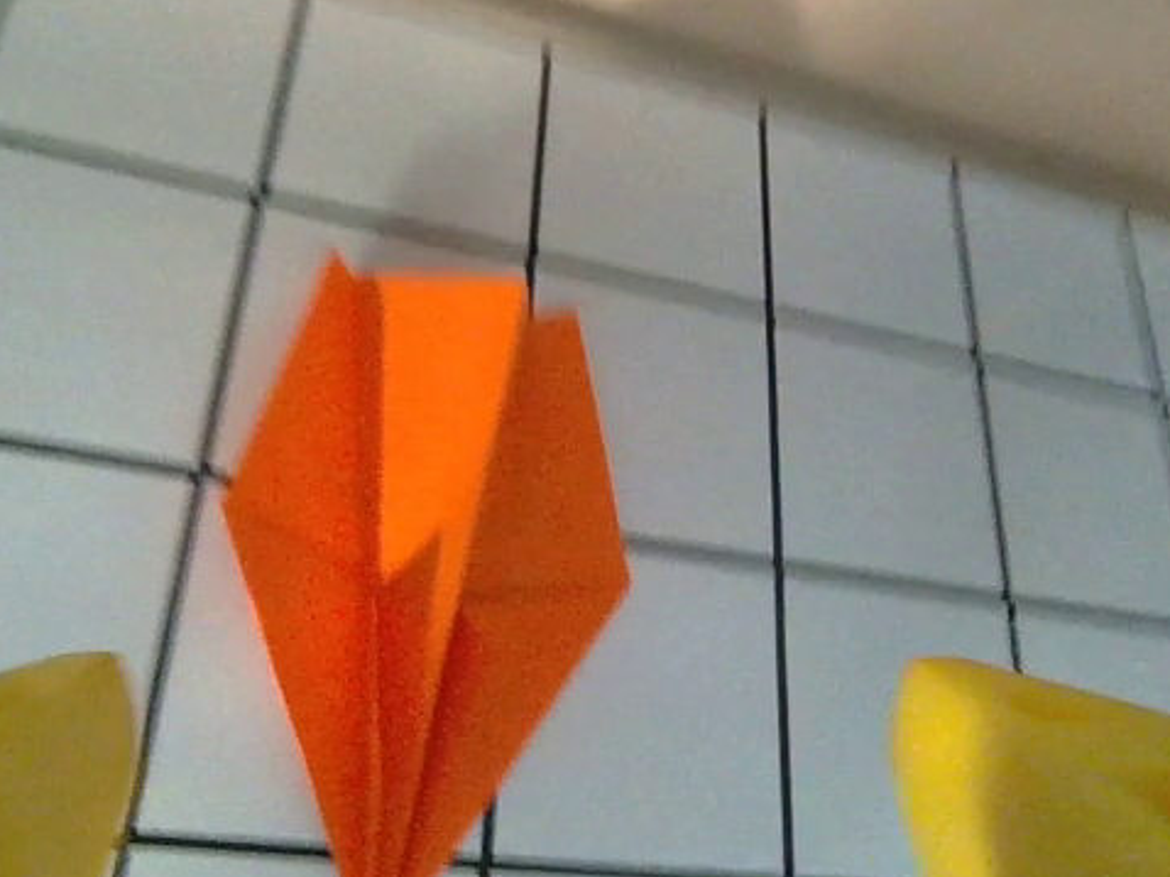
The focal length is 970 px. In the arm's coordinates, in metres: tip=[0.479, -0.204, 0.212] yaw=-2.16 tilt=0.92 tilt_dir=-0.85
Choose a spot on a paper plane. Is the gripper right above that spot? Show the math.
Paper plane: at (427, 569)
Going straight down, the gripper lands at: (266, 751)
Error right in the picture ≈ 0.037 m
Error up in the picture ≈ 0.049 m
Picture right, in the arm's axes = (cos(yaw), sin(yaw)) = (cos(-2.16), sin(-2.16)) = (-0.556, -0.831)
Picture up, in the arm's axes = (-sin(yaw), cos(yaw)) = (0.831, -0.556)
Move = error right × picture right + error up × picture up = 0.037 × (-0.556, -0.831) + 0.049 × (0.831, -0.556) = (0.020, -0.058) m
Target = tip + move = (0.479, -0.204) + (0.020, -0.058) = (0.499, -0.262) m
Distance to move = √(0.020² + (-0.058)²) = 0.061 m
Lined up (within 0.02 m)? 0.061 ≥ 0.02, so no
